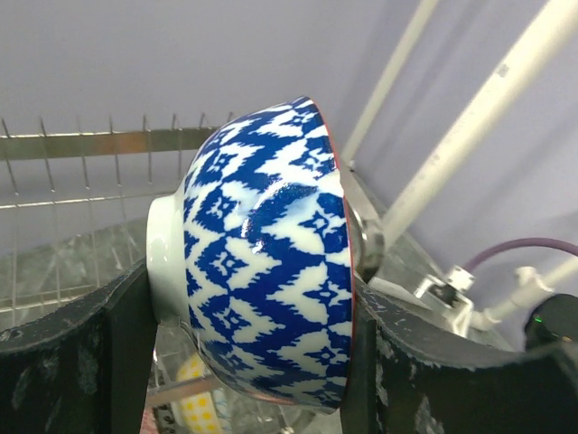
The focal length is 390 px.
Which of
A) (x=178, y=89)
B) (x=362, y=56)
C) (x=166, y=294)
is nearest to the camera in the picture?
(x=166, y=294)

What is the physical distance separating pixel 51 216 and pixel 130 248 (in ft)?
0.467

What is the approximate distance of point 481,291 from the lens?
857 mm

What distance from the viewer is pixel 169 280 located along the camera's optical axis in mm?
119

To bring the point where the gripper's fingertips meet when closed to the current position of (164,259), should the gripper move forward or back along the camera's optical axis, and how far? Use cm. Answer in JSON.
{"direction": "back", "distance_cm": 2.9}

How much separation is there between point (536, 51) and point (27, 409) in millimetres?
320

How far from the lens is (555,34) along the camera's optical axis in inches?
10.05

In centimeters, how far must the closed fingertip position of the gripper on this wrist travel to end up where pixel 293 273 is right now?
5.5

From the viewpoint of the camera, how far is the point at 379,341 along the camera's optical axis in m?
0.084

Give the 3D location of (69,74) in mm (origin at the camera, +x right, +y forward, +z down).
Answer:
(-288, 490, -187)

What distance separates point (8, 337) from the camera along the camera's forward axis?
0.232 ft

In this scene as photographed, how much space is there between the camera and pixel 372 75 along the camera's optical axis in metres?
0.852

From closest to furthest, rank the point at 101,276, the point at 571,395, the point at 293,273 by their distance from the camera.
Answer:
the point at 571,395 < the point at 293,273 < the point at 101,276

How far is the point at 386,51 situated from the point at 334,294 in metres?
0.827

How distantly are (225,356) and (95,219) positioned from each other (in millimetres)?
672

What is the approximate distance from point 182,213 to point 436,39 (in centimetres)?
83.4

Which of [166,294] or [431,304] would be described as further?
[431,304]

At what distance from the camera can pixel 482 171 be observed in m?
0.794

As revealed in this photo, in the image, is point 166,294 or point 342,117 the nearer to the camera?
point 166,294

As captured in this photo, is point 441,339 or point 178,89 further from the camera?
point 178,89

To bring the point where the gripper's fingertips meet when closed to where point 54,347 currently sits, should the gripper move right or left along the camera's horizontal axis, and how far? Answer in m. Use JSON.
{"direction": "left", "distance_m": 0.025}

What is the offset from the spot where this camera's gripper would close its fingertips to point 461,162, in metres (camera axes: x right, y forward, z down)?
(0.159, 0.186, -0.064)

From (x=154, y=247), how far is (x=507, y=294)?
839mm

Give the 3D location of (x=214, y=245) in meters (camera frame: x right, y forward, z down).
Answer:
(-0.020, 0.104, 0.008)

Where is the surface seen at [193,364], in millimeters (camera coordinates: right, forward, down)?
(-119, 477, 184)

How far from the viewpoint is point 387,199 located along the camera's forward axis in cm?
100.7

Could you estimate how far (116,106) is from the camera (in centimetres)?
56.2
